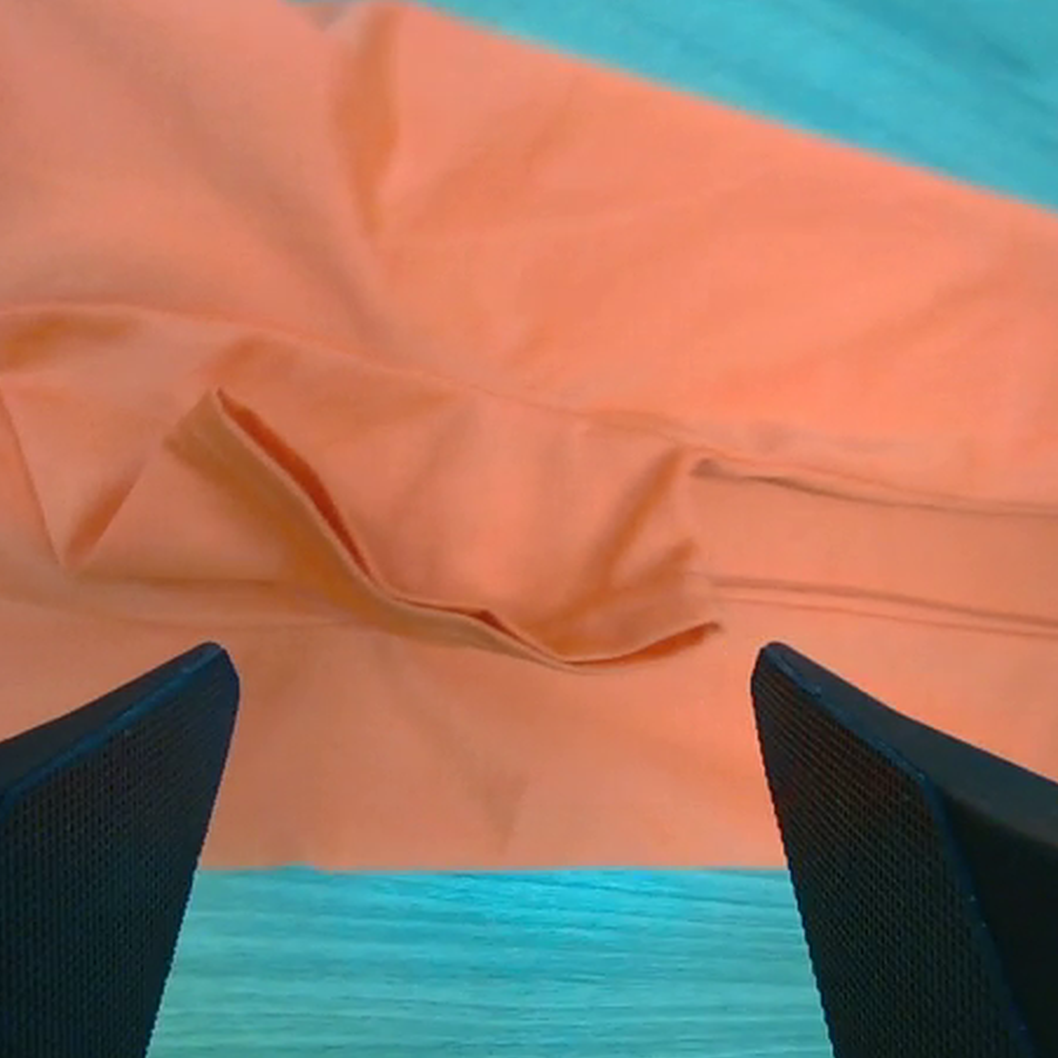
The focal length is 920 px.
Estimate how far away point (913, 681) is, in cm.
32.8
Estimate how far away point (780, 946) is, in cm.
32.3
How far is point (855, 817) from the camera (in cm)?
10.5
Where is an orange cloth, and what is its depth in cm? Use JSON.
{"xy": [482, 378], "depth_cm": 25.9}
